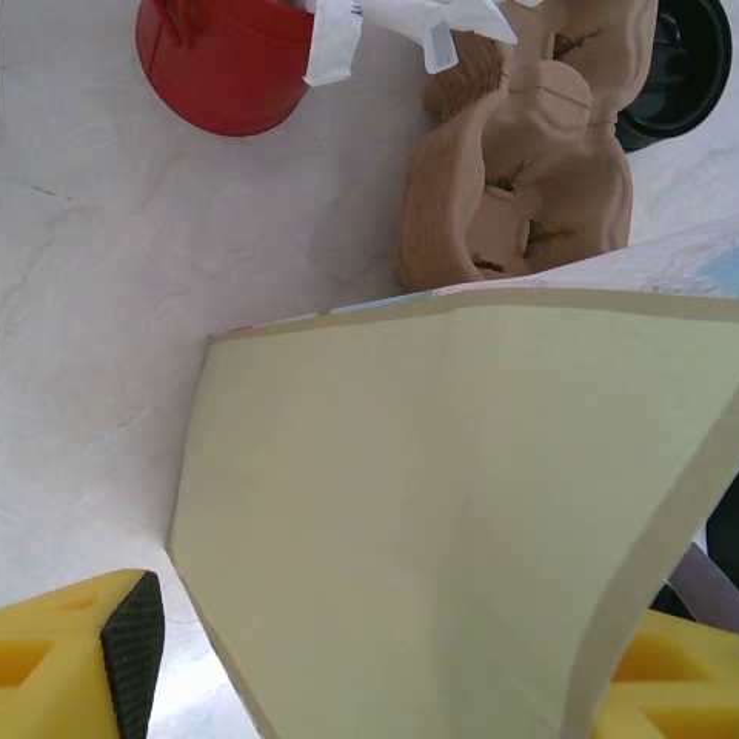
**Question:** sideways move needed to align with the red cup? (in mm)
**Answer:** 33 millimeters left.

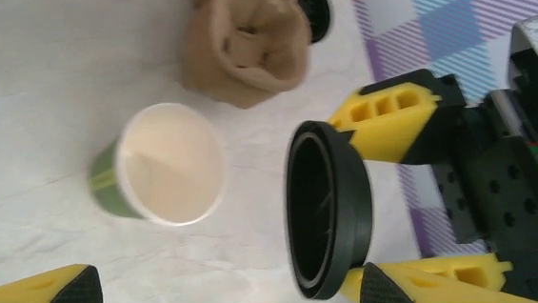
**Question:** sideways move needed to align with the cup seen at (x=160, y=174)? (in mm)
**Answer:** 67 millimeters left.

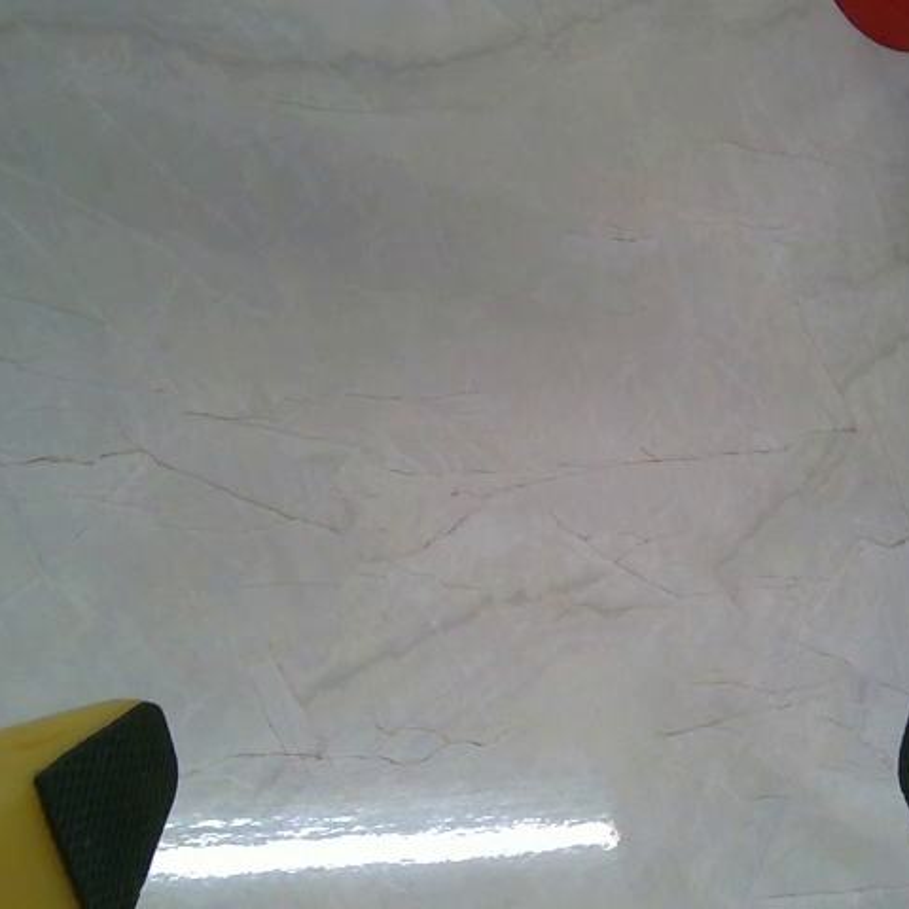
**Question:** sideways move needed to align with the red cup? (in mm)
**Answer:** 155 millimeters right.

